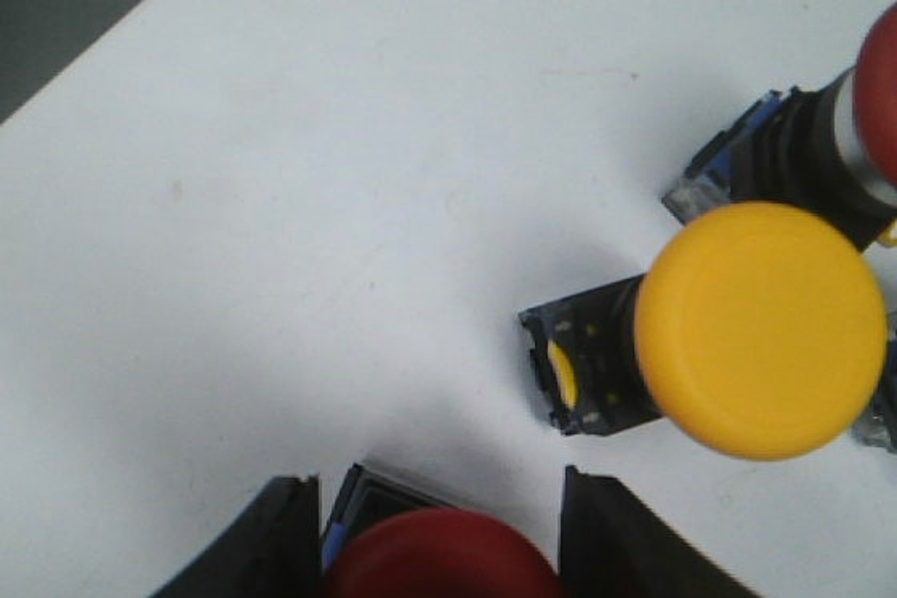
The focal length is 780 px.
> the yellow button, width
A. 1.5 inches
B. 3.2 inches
A.
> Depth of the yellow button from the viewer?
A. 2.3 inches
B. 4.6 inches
B.
